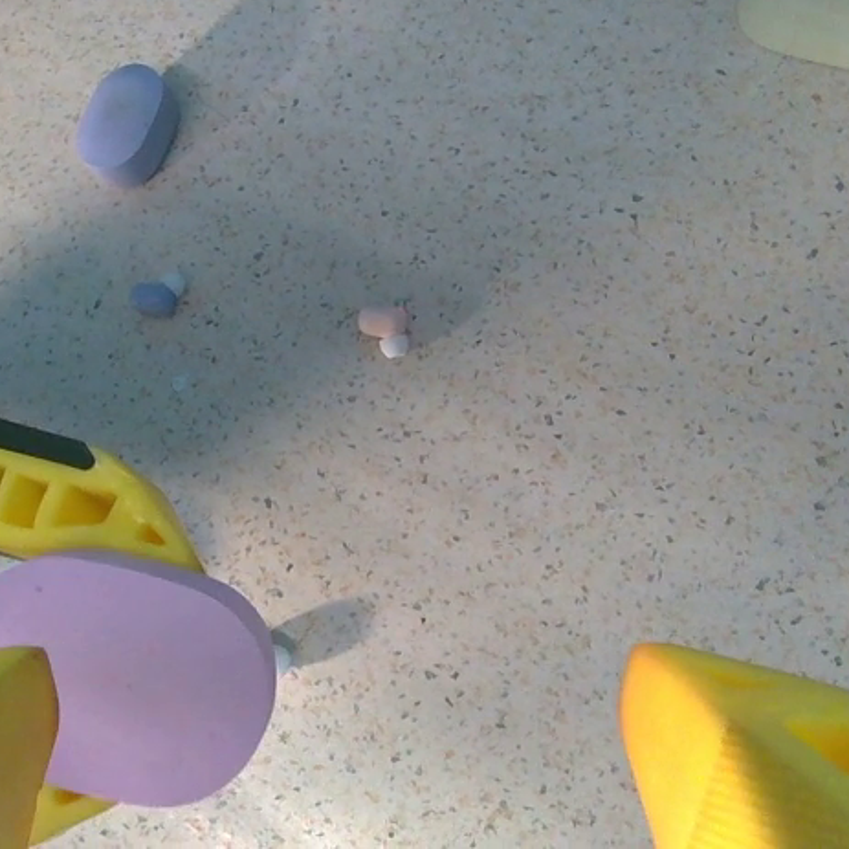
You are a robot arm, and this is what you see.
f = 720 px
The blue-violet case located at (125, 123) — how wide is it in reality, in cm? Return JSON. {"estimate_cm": 4.5}
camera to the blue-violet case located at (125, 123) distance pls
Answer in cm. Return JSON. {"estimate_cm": 34.8}
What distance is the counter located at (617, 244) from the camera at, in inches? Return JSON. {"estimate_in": 12.1}
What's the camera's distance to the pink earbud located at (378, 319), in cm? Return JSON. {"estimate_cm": 30.9}
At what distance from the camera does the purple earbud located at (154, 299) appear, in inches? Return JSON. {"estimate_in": 13.3}
